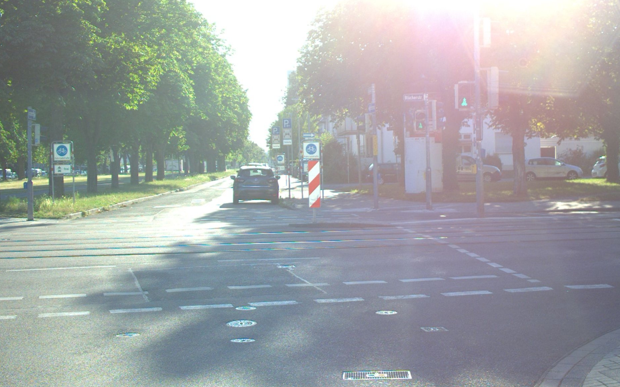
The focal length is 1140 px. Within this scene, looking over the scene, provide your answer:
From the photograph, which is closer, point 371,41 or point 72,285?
point 72,285

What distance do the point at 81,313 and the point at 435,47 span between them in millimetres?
26780

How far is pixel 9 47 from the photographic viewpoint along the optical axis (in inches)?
1425

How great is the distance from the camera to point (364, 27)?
43145mm

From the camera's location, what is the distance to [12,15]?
4105cm

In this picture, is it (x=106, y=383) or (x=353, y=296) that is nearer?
(x=106, y=383)

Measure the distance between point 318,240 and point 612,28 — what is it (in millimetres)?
17677

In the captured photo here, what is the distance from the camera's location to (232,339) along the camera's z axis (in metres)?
9.84

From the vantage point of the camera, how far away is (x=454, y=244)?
60.5ft

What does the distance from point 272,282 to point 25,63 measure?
25339mm

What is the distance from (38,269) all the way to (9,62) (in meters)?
21.4

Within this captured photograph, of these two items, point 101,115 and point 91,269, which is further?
point 101,115

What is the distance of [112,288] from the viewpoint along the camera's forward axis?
532 inches

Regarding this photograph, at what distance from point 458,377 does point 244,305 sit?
414cm

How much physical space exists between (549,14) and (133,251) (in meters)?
17.5

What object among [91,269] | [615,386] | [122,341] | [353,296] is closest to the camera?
[615,386]

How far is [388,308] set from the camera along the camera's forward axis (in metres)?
11.5

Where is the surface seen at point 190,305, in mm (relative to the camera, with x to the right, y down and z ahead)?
(-1249, 1171, 11960)

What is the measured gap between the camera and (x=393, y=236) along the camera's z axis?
66.9 ft

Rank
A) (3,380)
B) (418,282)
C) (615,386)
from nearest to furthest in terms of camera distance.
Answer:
(615,386) → (3,380) → (418,282)

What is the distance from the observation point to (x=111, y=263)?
53.8ft

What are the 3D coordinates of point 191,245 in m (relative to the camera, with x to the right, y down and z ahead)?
(-2.04, 0.88, 19.62)

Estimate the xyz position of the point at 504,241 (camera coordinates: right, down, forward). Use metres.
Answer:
(3.19, 0.78, 18.80)
